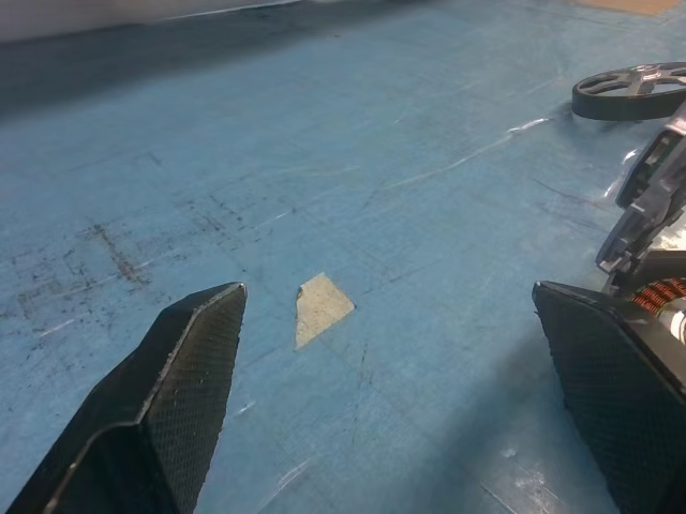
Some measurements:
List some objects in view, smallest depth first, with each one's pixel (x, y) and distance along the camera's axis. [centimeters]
1. copper wire coil: [653, 297]; 13.0 cm
2. black spoked wheel: [651, 91]; 26.8 cm

